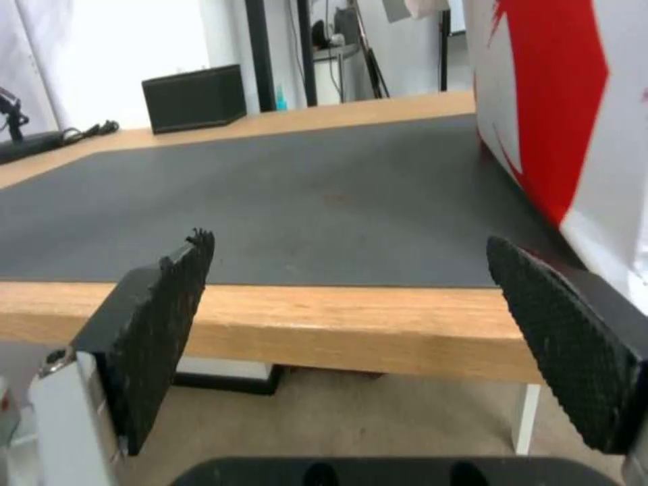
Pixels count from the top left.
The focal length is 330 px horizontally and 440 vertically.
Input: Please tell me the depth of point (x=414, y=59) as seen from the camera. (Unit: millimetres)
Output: Around 2817 mm
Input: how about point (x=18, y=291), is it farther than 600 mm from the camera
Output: No
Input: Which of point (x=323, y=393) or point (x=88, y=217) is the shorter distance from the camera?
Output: Point (x=88, y=217)
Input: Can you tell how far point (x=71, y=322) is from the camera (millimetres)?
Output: Around 252 mm
